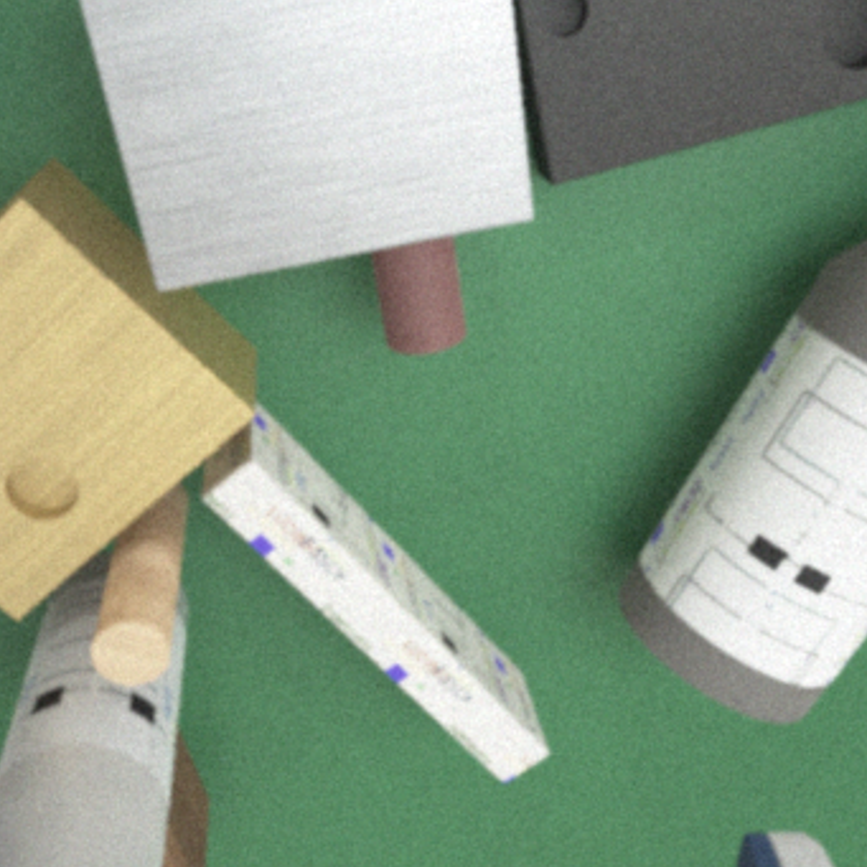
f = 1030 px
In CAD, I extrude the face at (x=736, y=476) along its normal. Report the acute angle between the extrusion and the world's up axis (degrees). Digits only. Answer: 78
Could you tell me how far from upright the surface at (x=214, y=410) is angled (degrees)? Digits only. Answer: 90
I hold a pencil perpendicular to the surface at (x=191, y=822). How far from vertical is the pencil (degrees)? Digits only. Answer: 90
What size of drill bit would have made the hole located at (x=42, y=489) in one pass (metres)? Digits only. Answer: 0.02
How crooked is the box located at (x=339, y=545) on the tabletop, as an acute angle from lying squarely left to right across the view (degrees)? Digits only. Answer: 53
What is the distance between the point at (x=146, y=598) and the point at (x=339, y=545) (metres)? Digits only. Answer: 0.06
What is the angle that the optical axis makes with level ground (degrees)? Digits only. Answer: 61
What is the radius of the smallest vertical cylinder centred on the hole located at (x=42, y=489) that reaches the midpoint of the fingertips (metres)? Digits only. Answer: 0.08
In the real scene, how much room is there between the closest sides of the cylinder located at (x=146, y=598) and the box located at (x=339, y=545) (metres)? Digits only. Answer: 0.02
